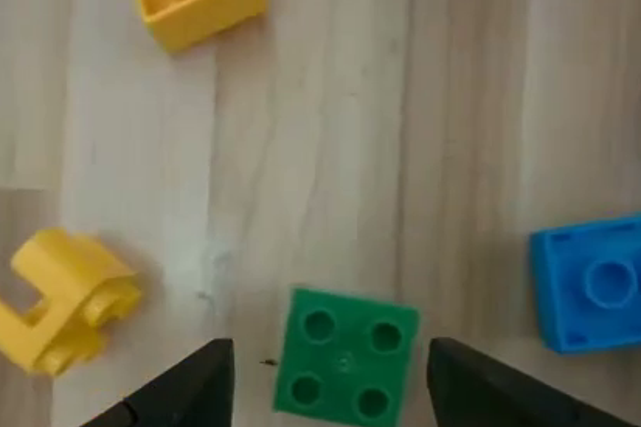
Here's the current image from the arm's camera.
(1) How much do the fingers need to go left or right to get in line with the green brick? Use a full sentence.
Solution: Seen from the wrist camera, the green brick is offset from the fingertips by 0.3 centimeters right.
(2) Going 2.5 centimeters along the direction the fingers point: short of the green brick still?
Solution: no
